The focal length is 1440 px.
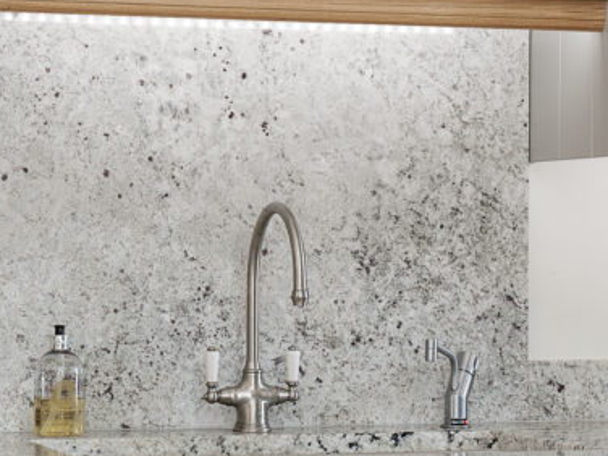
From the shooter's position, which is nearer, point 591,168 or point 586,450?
point 586,450

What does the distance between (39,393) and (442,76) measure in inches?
34.8

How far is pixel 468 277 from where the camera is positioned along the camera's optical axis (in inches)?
100.0

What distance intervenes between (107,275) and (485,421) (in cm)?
71

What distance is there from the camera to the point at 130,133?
2.41m

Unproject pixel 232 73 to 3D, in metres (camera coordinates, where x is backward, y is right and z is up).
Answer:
(-2.45, -0.12, 0.26)

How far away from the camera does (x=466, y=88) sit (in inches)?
100

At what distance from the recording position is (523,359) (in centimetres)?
256

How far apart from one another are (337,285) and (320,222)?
0.11 metres

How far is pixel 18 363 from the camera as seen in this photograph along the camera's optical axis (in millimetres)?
2344

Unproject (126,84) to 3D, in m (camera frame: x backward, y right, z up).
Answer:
(-2.41, -0.30, 0.24)

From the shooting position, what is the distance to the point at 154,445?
2.30m

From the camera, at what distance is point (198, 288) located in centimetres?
242

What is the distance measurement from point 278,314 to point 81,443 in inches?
16.4

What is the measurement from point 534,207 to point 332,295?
0.40 m

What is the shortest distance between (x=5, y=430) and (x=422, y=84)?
927mm

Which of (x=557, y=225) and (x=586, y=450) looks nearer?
(x=586, y=450)

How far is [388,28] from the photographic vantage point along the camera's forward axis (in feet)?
8.24

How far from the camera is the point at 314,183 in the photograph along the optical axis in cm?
248

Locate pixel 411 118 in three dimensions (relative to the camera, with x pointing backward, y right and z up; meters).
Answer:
(-2.52, 0.19, 0.19)
